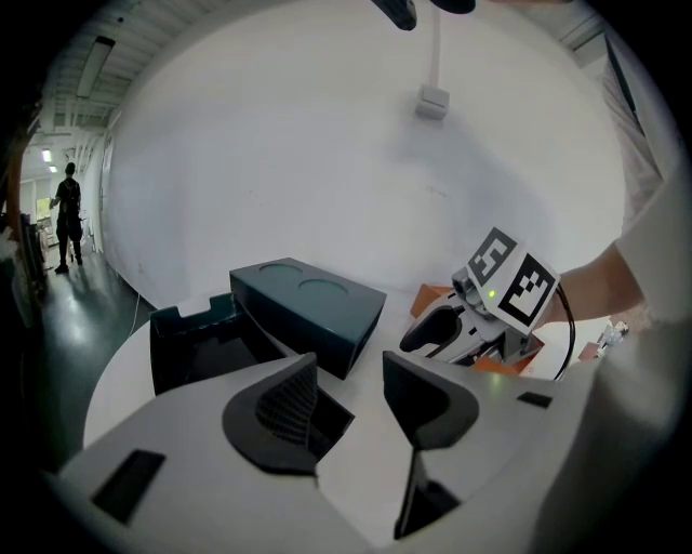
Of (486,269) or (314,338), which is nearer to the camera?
(486,269)

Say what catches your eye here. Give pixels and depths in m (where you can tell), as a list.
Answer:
- long black open box (195, 340)
- dark teal rectangular box (307, 310): 0.200 m

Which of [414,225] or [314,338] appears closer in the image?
[314,338]

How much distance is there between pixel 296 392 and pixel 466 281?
0.625 ft

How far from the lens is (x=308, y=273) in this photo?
1.026 ft

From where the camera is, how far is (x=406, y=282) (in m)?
0.496

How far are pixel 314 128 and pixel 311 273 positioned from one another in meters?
0.448

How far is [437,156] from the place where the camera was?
36.8 cm

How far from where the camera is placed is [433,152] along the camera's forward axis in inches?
14.41

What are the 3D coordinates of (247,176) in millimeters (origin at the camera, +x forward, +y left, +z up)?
(464, 350, 342)

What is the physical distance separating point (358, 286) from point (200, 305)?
0.900ft

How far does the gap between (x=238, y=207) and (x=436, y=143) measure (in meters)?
0.678

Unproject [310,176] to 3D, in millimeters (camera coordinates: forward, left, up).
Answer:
(440, 111, 295)

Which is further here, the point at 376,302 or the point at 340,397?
the point at 376,302

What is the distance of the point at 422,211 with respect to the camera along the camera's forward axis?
426mm

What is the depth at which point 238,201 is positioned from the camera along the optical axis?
49.7cm

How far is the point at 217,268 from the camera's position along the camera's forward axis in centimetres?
60.5

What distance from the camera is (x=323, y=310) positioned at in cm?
20.8
